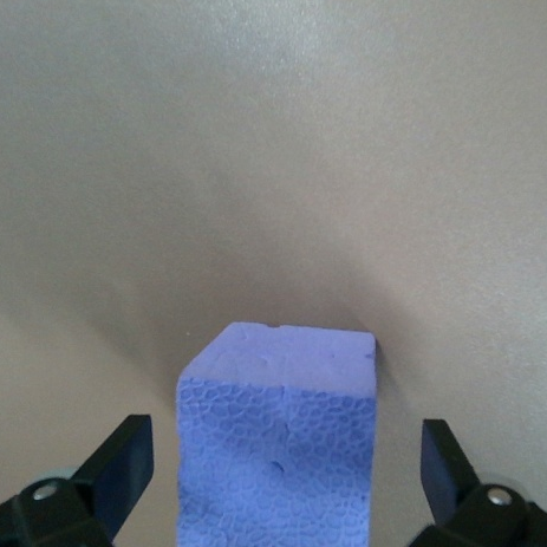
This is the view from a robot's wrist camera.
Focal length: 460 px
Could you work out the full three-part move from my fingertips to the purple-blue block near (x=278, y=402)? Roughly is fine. 0 cm to the left, 3 cm up and 4 cm back.
